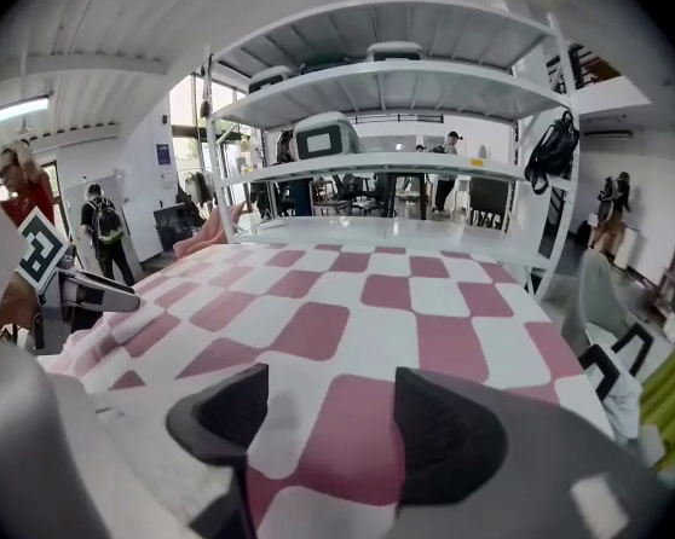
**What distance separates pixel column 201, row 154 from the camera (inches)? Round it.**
144 in.

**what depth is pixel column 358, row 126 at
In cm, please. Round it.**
599 cm.

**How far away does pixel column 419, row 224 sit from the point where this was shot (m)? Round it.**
1.22 m.

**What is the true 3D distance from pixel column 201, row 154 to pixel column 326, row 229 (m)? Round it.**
5.14 m.

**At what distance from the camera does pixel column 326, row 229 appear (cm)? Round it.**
115 cm.

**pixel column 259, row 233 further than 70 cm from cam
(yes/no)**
Yes.

